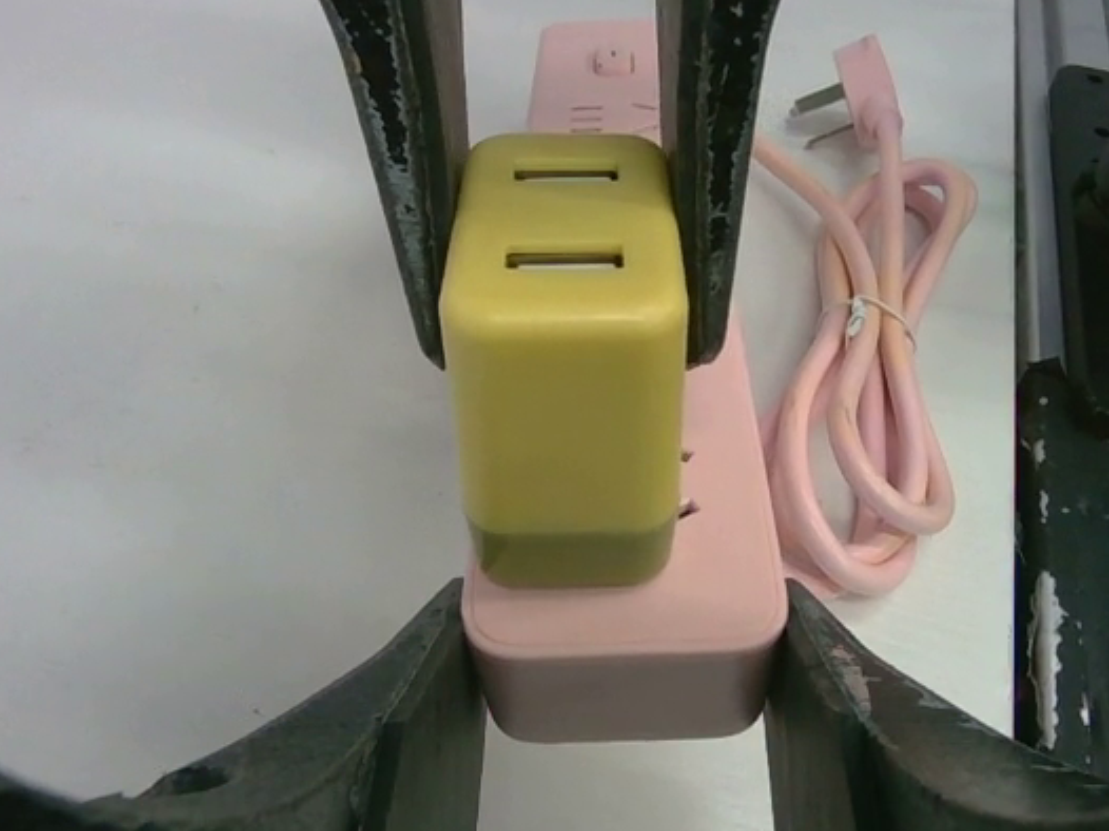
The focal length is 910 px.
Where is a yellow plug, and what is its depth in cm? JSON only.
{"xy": [563, 281], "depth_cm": 9.4}
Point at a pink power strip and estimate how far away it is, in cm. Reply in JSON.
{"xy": [637, 661], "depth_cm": 11.6}
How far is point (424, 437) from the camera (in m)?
0.241
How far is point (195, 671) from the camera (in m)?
0.197
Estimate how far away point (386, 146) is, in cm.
9.7
